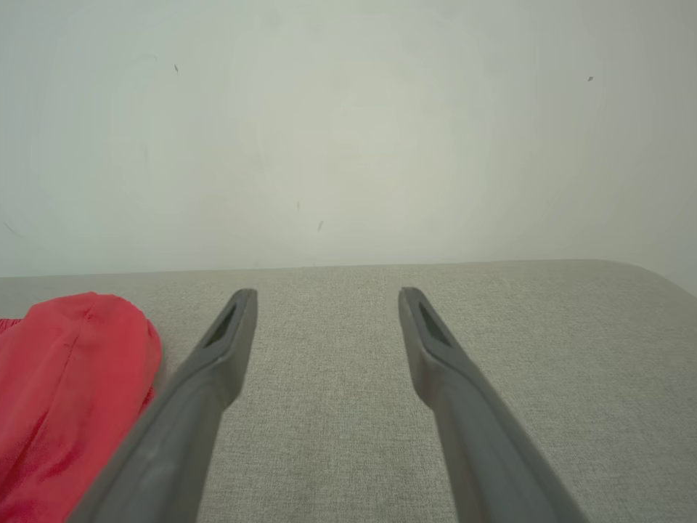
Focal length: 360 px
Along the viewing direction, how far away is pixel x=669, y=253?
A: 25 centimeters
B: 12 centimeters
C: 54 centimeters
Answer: C: 54 centimeters
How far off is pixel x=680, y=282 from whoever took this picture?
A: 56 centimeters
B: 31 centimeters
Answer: A: 56 centimeters
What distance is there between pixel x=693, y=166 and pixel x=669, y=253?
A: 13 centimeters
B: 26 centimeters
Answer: A: 13 centimeters
